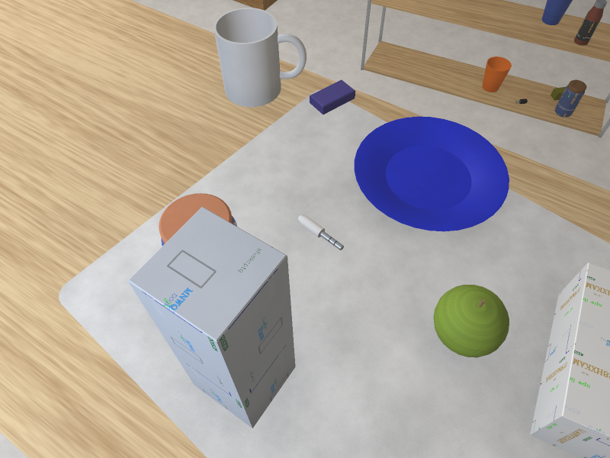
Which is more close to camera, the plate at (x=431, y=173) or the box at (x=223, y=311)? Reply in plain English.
The box is closer.
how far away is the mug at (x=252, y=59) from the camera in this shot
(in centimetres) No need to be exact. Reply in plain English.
Somewhere near 60 cm.
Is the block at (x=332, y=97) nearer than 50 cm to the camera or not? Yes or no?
no
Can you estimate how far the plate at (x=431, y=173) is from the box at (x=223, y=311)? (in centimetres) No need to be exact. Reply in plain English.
Straight line: 39 cm.
